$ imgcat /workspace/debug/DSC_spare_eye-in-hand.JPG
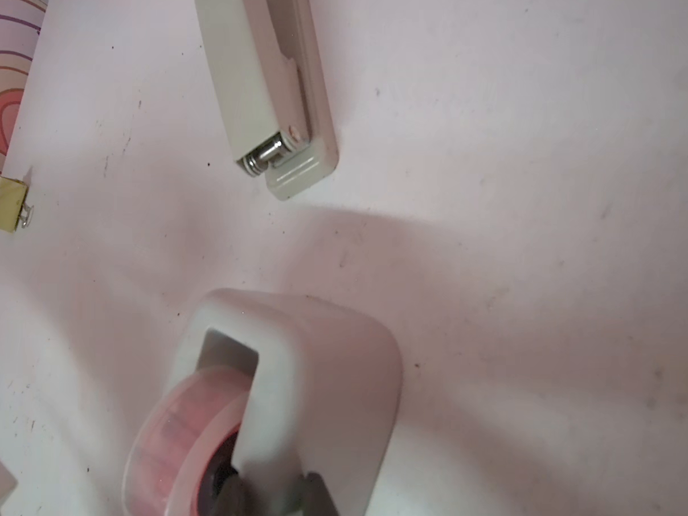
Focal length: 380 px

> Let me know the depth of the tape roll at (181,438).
10.0 centimeters
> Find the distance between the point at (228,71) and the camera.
14.9 centimeters
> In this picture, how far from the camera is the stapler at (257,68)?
14.2 centimeters
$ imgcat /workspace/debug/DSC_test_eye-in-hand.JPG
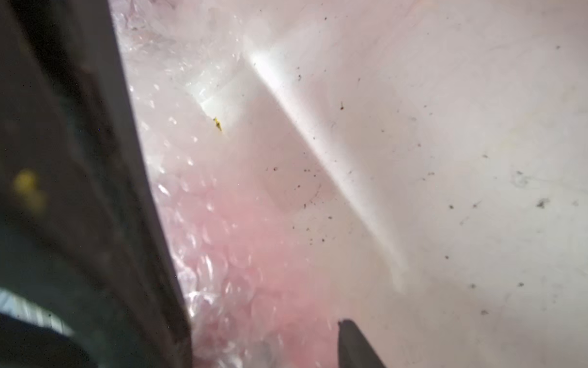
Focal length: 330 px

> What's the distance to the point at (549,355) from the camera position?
11.1 centimeters
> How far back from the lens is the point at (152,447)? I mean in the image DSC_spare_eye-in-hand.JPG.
10.0 centimeters
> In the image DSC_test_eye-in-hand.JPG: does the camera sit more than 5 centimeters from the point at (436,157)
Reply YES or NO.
YES
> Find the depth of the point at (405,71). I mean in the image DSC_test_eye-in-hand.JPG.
13.5 centimeters
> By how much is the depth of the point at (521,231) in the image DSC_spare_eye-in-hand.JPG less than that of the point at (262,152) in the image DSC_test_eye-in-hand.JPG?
4.5 centimeters
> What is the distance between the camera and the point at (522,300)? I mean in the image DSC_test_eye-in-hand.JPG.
11.4 centimeters
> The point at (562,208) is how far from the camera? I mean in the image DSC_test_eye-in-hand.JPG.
11.1 centimeters
